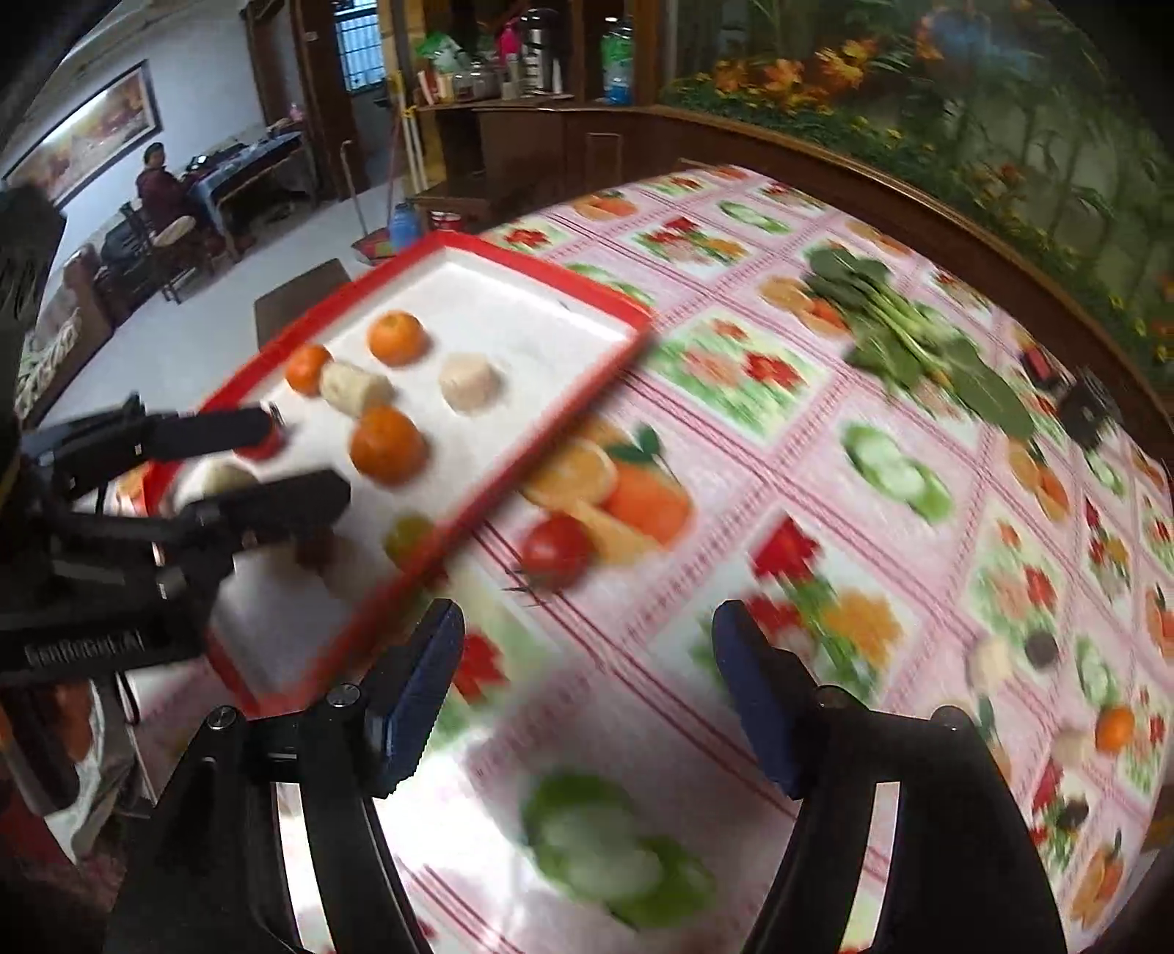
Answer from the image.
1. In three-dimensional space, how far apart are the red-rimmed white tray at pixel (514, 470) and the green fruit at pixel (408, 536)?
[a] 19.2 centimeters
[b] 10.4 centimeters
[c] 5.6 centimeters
c
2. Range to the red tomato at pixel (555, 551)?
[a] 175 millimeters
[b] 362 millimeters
a
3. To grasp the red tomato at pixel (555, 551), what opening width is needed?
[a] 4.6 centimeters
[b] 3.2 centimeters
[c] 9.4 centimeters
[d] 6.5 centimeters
b
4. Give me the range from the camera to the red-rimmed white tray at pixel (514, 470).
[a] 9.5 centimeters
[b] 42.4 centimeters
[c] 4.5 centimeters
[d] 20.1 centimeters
d
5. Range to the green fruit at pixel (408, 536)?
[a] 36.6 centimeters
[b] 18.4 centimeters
b
